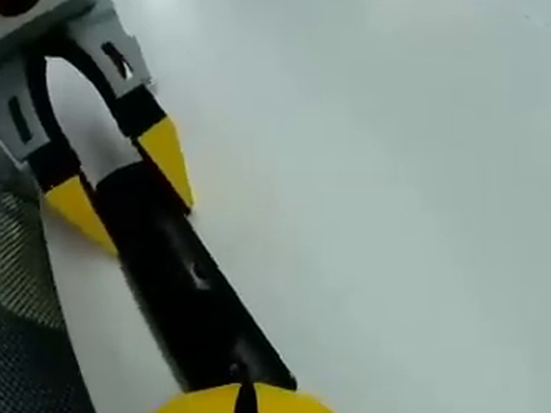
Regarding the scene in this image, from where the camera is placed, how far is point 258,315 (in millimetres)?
151

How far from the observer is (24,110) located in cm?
13.7

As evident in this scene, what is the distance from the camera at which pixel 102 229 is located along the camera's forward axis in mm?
162

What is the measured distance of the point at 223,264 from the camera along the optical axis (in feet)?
0.545

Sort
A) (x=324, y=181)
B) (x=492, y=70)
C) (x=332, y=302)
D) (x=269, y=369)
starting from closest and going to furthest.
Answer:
1. (x=269, y=369)
2. (x=332, y=302)
3. (x=324, y=181)
4. (x=492, y=70)

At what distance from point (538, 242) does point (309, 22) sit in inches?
10.52

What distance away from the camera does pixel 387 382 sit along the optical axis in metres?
0.131

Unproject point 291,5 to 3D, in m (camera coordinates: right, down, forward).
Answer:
(0.021, -0.211, 0.325)

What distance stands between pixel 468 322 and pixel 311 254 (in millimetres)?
86

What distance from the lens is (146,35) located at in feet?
1.018

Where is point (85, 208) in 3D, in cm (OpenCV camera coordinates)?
(-9.4, 0.0, 15.6)

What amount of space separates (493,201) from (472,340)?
0.281 feet

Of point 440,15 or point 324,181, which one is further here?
point 440,15

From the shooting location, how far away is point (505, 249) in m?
0.161

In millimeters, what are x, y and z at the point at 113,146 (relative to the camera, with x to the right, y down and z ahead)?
(-109, -41, 217)

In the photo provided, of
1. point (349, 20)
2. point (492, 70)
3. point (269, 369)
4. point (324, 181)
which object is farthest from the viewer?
point (349, 20)

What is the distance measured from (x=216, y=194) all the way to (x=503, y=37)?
0.358 metres

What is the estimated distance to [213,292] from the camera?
14.5cm

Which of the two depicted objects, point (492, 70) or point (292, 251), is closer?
point (292, 251)

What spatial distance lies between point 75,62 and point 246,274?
0.471 feet

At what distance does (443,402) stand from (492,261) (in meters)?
0.077

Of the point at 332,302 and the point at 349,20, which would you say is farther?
the point at 349,20

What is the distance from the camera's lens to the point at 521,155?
0.199 m
